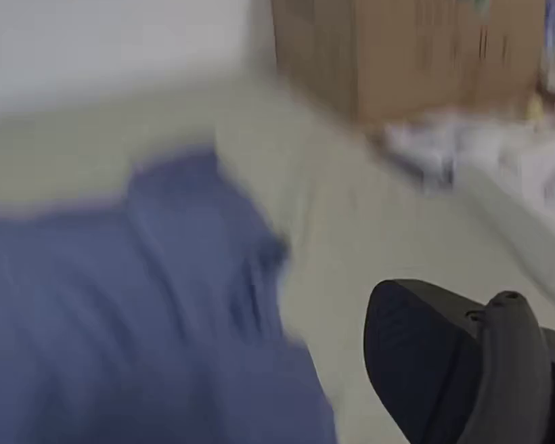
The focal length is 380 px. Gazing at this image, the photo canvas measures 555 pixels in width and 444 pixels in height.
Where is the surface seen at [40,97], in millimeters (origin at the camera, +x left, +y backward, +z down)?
(763, -1035, -381)

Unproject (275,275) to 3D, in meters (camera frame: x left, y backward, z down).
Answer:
(0.001, -0.460, 0.062)

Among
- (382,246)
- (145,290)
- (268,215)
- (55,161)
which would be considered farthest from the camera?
(55,161)

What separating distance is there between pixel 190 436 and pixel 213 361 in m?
0.08

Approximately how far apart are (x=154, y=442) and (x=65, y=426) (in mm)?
84

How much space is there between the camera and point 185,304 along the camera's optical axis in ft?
1.40

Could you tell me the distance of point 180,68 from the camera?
1125 mm

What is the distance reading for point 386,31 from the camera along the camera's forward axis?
2.051 ft

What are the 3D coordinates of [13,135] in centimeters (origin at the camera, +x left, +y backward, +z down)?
(70.5, -84.6, -20.6)

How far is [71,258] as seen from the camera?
48.0 cm

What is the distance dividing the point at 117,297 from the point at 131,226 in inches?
5.54

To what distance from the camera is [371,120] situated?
72.2 centimetres

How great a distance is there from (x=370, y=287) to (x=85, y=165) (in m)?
0.57

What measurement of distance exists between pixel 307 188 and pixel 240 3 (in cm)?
78.4

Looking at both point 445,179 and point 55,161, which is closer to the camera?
point 445,179

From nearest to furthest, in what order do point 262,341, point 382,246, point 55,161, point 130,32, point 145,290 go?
point 262,341, point 145,290, point 382,246, point 55,161, point 130,32

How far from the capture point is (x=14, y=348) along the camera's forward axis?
1.157 feet

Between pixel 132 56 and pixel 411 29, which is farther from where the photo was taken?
pixel 132 56

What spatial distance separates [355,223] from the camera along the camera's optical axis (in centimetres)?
53.0

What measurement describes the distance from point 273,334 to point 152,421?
144mm

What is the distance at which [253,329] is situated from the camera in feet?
1.32

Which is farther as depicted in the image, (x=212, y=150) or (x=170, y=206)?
(x=212, y=150)

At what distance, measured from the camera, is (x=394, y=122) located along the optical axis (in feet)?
2.43
